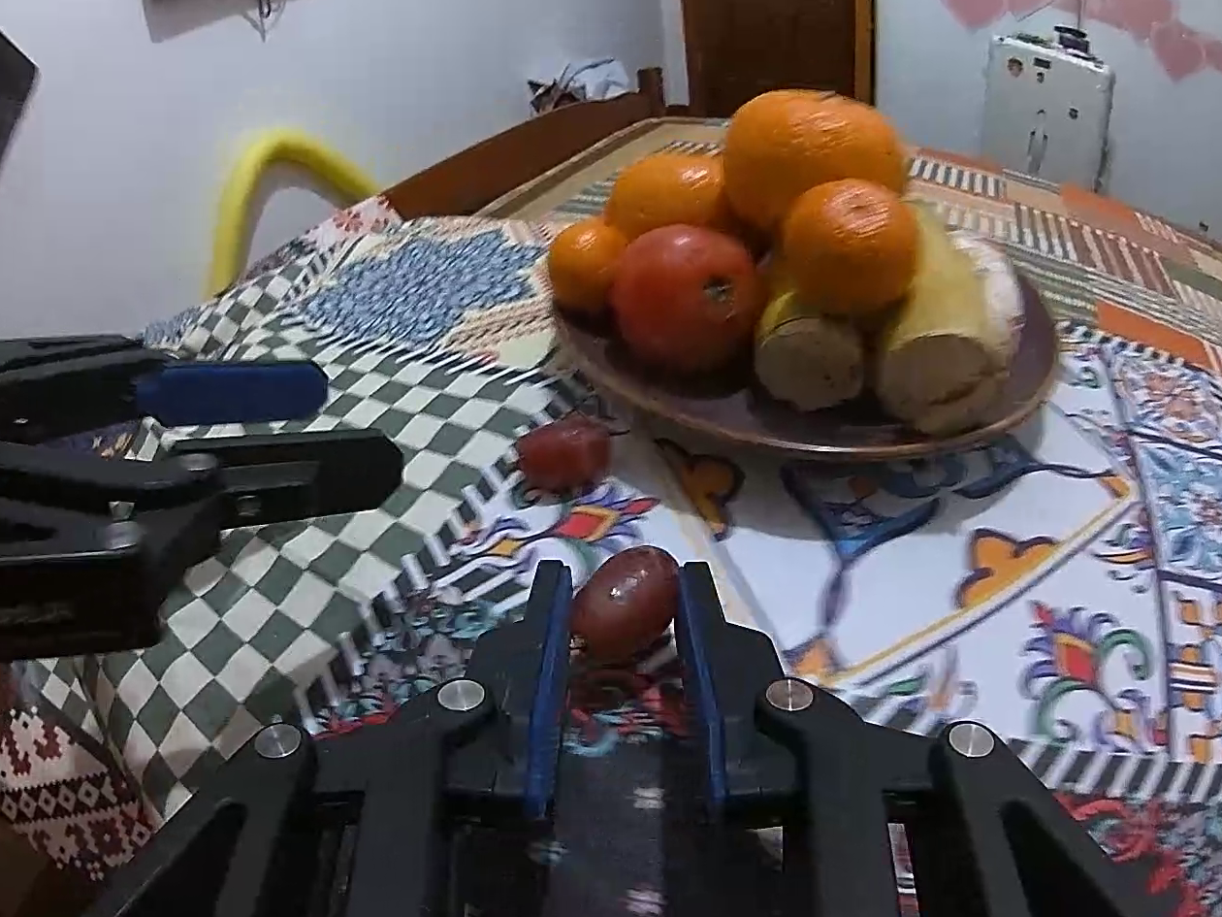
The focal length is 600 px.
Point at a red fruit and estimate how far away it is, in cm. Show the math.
Location: (690, 294)
Edge pixels: (665, 371), (707, 229)
Size in the image = √((707 - 665)² + (371 - 229)²) = 148 px
Actual size ≈ 4.6 cm
Distance from the camera = focal length · actual size / size in the image = 600 · 4.6 / 148 = 18.6 cm
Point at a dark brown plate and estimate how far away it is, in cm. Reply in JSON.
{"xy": [856, 430], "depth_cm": 15.6}
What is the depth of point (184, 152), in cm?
88.4
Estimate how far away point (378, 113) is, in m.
1.28
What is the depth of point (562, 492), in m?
0.18
